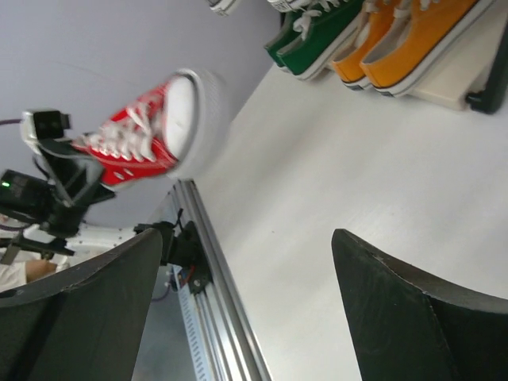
If the orange shoe near column 427, row 27 were nudged slightly to the right from the camera's view, would the orange shoe near column 427, row 27 and the red shoe near column 148, row 139 end up closer together or further apart? further apart
Suppose someone mistakenly exchanged the positions of the orange shoe near column 427, row 27 and the red shoe near column 148, row 139. Would the red shoe near column 148, row 139 end up on the left or right of the orange shoe near column 427, row 27 from this camera's view? right
Suppose one were moved onto the camera's line of sight to the other, both keeping their distances. Which of the orange shoe near column 427, row 27 or the red shoe near column 148, row 139 would do the blocking? the red shoe
If pixel size alone were used to judge real size, would that method underestimate or overestimate the orange shoe near column 427, row 27 relative to the red shoe near column 148, row 139? underestimate
